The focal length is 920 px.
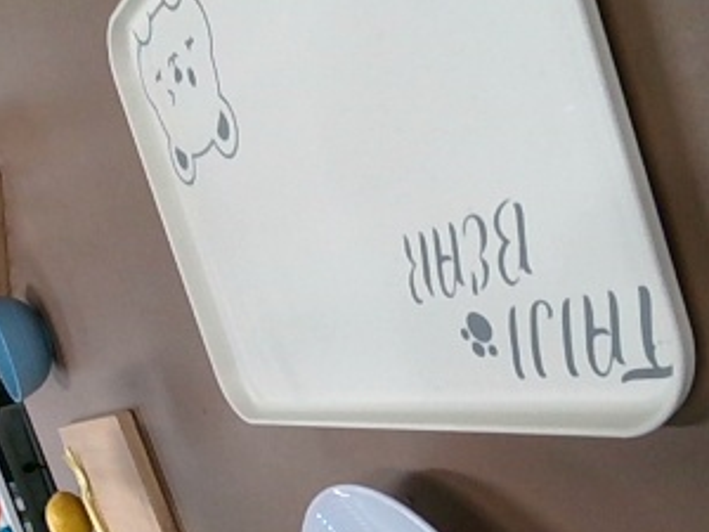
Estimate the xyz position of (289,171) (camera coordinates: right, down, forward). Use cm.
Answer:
(-3.3, -4.6, 45.9)

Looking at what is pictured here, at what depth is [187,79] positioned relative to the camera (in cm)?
52.5

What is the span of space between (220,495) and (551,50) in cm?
51.6

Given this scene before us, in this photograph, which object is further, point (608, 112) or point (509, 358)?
point (509, 358)

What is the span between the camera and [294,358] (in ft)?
1.69

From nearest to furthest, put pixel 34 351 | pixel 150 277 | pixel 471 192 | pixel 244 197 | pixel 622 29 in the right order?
pixel 622 29, pixel 471 192, pixel 244 197, pixel 150 277, pixel 34 351

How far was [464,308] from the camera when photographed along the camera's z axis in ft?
1.22

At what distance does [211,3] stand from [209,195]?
11.7 cm

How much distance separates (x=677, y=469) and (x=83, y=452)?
86.6 cm

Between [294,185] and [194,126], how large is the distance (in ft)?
0.35

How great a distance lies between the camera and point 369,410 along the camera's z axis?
0.46 meters

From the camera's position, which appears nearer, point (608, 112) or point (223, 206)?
point (608, 112)

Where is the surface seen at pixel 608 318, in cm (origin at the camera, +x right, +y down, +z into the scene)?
(8.4, 1.8, 30.8)

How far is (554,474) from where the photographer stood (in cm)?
35.9

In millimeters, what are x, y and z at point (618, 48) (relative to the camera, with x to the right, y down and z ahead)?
(77, -63, 281)

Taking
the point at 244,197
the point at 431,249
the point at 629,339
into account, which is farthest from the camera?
the point at 244,197

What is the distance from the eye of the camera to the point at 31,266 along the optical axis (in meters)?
1.04

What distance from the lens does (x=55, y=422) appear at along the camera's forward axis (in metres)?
1.21

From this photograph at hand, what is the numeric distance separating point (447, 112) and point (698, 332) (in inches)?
4.80

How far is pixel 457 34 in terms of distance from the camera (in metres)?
0.33

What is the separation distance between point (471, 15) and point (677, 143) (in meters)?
0.09

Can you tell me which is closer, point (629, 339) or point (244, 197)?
point (629, 339)

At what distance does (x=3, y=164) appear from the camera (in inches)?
39.15
